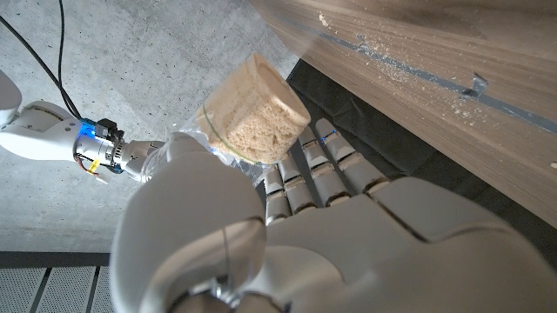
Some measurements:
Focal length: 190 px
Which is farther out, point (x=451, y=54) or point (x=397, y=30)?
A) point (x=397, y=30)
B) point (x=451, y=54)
A

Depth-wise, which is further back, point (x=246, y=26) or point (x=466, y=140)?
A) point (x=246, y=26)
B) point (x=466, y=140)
A

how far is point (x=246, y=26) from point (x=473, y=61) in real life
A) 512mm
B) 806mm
B

